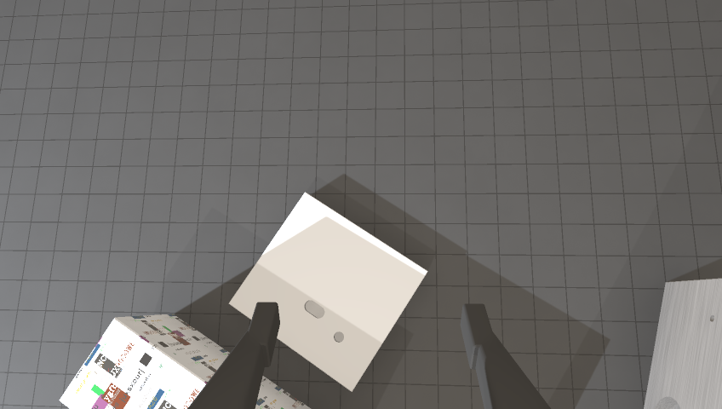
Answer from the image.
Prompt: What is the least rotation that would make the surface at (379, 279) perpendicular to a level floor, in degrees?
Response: 90

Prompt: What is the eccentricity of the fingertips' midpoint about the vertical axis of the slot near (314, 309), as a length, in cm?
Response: 5

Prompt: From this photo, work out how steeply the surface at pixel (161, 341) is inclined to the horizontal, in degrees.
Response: 90

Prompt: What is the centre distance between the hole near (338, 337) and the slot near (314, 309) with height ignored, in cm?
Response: 3

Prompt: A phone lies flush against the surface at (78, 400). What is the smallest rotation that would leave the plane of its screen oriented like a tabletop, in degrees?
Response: 0

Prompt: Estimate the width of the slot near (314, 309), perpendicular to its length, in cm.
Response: 1

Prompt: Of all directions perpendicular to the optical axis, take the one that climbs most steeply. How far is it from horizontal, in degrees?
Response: 12

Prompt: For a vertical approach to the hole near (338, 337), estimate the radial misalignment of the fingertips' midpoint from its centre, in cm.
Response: 4

